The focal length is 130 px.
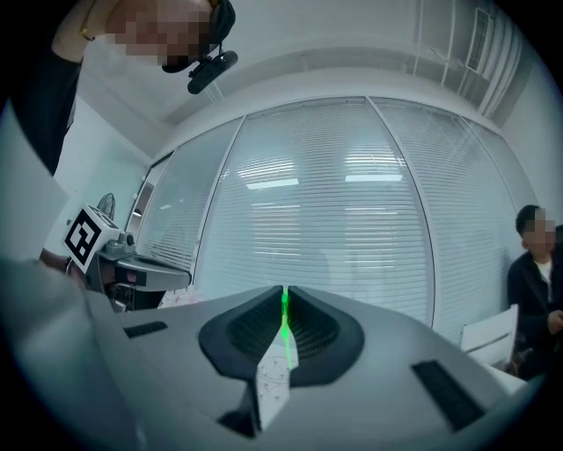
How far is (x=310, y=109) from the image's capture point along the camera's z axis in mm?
825

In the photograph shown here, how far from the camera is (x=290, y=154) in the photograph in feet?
2.306

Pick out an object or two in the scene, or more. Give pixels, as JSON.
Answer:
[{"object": "stick", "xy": [284, 311]}]

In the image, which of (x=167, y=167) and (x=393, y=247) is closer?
(x=393, y=247)

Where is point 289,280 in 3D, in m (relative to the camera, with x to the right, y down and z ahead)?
(0.026, 0.222, 0.494)

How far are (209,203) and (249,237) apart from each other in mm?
354

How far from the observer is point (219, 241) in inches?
25.09

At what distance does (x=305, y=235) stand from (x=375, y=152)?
56.8 cm

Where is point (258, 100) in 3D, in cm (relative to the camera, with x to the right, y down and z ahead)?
(-26.6, -130.7, 110.6)

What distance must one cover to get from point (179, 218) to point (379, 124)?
1.464 m

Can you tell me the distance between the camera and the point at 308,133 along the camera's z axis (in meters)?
0.730

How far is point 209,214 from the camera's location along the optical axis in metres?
0.704

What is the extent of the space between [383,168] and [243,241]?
75.5 cm

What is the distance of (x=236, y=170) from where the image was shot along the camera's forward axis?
78.0 centimetres

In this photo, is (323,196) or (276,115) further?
(276,115)

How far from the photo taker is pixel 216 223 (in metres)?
0.679

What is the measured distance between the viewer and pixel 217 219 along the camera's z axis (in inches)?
27.01

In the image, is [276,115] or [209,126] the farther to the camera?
[209,126]
